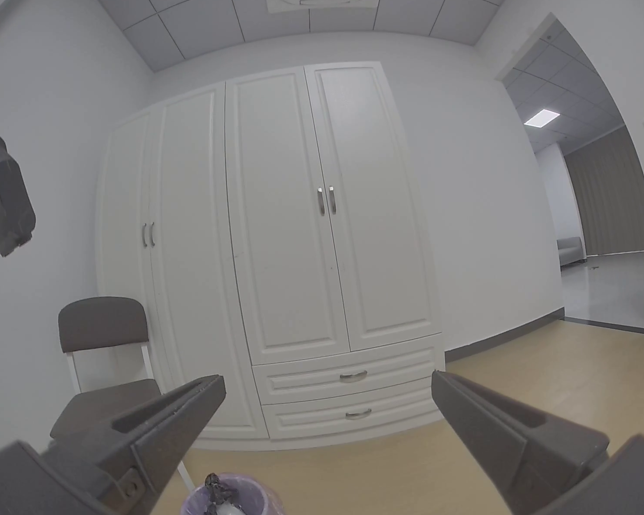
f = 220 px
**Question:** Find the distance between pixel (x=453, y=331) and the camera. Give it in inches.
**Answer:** 54.4 in

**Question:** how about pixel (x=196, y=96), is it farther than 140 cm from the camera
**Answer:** no

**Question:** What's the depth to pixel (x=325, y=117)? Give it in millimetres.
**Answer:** 902 mm

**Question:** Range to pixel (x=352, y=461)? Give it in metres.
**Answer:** 0.693 m

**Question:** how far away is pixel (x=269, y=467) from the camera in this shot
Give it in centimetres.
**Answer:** 69.8 cm

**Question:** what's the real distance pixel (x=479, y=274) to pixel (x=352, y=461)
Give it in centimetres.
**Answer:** 140.8 cm

